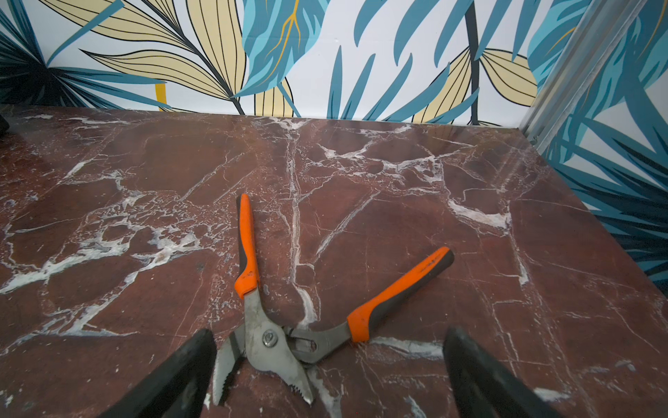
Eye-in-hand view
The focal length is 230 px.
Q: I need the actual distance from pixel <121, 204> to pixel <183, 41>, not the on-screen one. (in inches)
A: Best guess: 10.9 inches.
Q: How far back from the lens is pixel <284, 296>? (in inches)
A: 7.9 inches from the camera.
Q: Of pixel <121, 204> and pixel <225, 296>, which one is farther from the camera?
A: Looks like pixel <121, 204>.
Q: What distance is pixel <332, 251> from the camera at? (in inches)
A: Depth: 9.1 inches.
